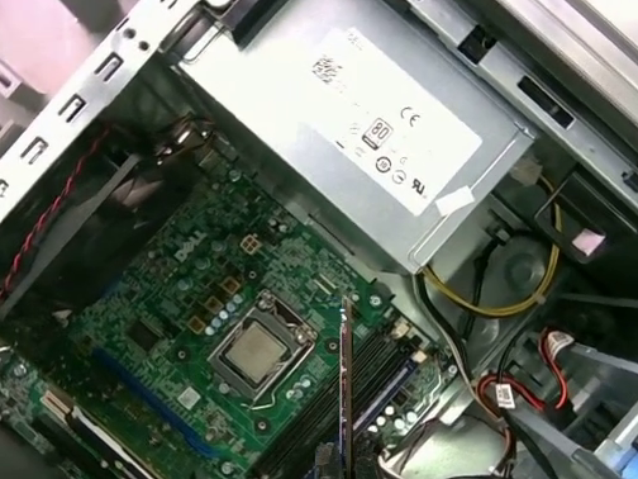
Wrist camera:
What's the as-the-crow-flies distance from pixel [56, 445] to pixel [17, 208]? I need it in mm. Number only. 215
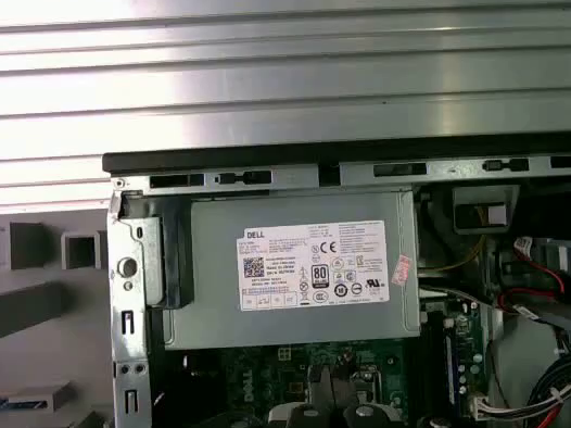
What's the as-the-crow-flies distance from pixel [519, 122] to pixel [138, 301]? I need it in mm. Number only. 354
